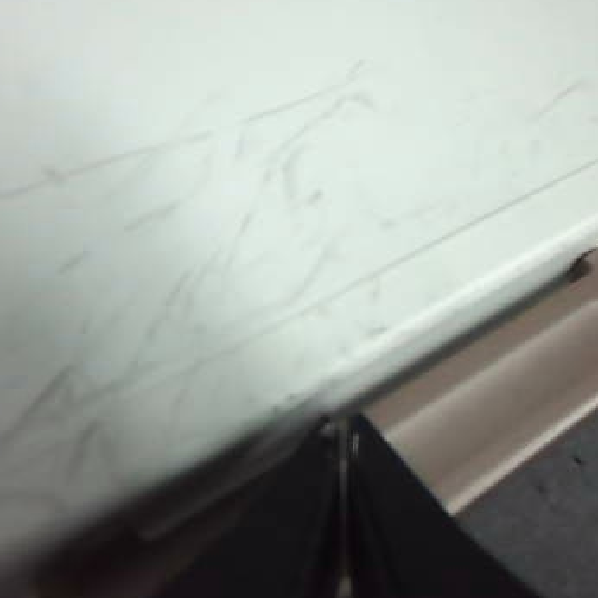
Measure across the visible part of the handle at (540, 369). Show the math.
Actual size ≈ 2.3 cm
Edge pixels: (506, 323), (578, 420)
Size in the image = √((578 − 506)² + (420 − 323)²) = 121 px
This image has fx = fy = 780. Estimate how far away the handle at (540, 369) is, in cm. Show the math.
Depth = focal length × actual size / size in the image = 780 × 2.3 / 121 = 14.8 cm
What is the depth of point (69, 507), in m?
0.109
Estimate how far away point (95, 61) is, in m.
0.154
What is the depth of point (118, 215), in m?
0.136
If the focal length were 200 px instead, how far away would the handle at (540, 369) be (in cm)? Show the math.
Depth = focal length × actual size / size in the image = 200 × 2.3 / 121 = 3.8 cm
